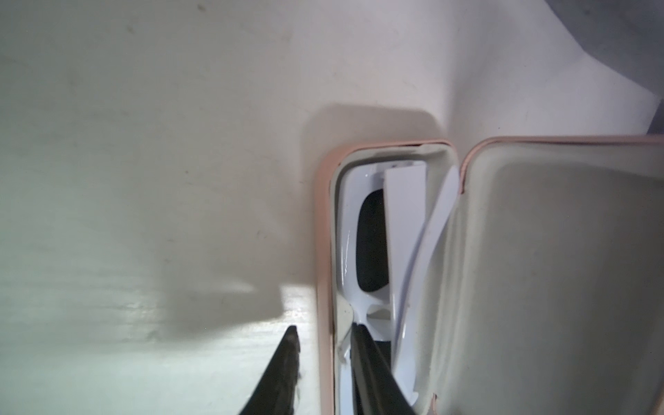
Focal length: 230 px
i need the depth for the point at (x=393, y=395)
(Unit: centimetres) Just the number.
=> 6.1
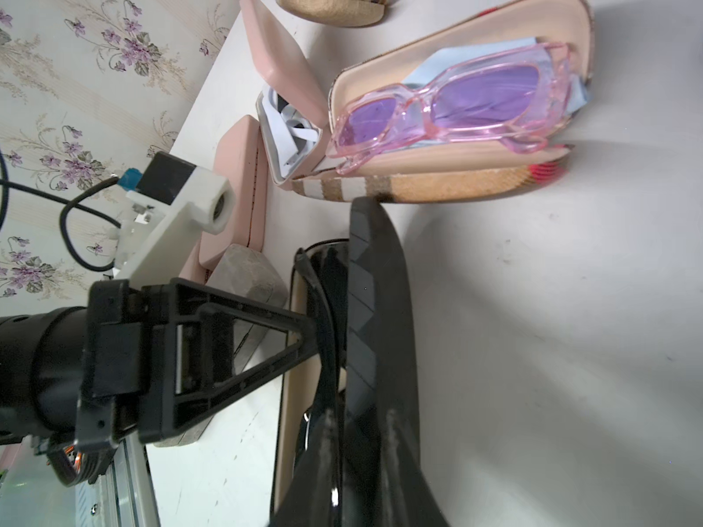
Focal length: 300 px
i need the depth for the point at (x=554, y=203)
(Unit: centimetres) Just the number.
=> 13.9
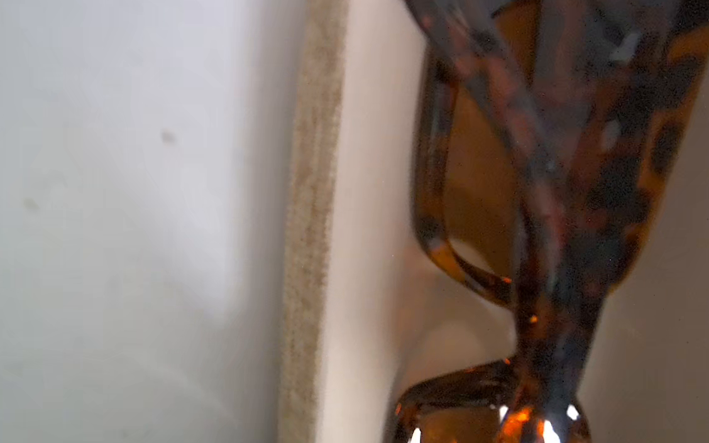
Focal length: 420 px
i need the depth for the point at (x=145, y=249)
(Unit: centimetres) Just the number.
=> 5.9
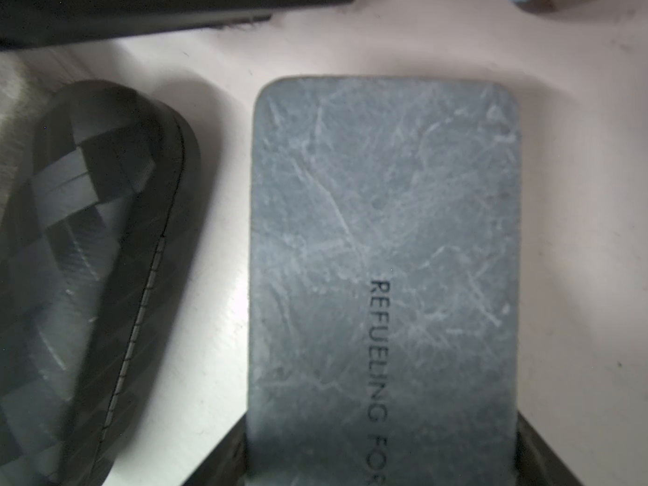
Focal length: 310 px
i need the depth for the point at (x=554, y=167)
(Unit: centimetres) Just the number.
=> 9.1
